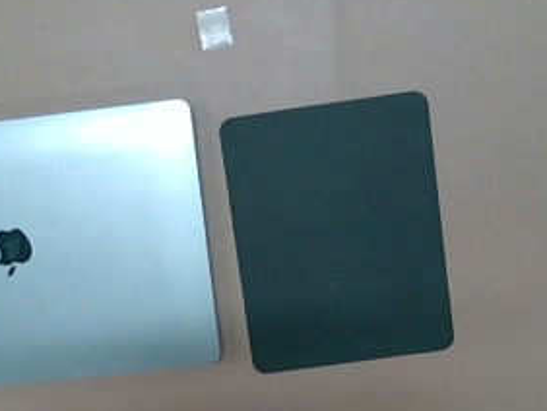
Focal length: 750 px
What distance is pixel [398, 136] from the camera at, in m? approx. 0.596 m
What distance is pixel [336, 357] from the camera at, in m? approx. 0.607 m
What distance is pixel [482, 276] from the camera at, in m? approx. 0.606 m
What distance is pixel [301, 185] from the camera at, in m? approx. 0.597 m
What distance is pixel [86, 264] from the camera at, in m? approx. 0.585 m
What distance is pixel [156, 223] from the camera at, in m? approx. 0.585 m
How far does the camera sit from pixel [511, 247], in m? approx. 0.605 m
